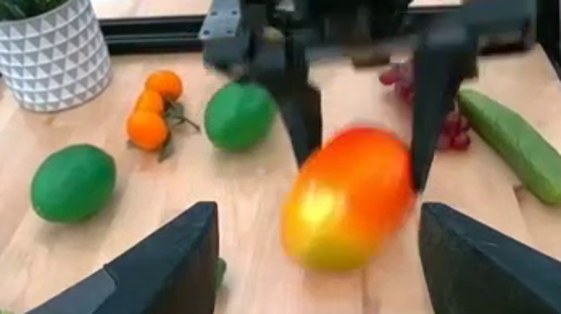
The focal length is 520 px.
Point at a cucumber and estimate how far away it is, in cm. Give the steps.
Position in the image: (532, 158)
Edges: (503, 157), (532, 128)
Apparent size = sqrt((532 - 503)**2 + (157 - 128)**2) = 41 px
Real size ~ 3.8 cm
Depth = focal length * real size / apparent size = 520 * 3.8 / 41 = 48.2 cm
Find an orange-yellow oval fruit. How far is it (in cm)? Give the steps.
Position in the image: (350, 198)
Edges: (293, 257), (401, 141)
Apparent size = sqrt((401 - 293)**2 + (257 - 141)**2) = 158 px
Real size ~ 8.2 cm
Depth = focal length * real size / apparent size = 520 * 8.2 / 158 = 27.0 cm
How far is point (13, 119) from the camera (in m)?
0.64
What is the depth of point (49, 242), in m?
0.49
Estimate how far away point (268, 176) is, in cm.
52.5
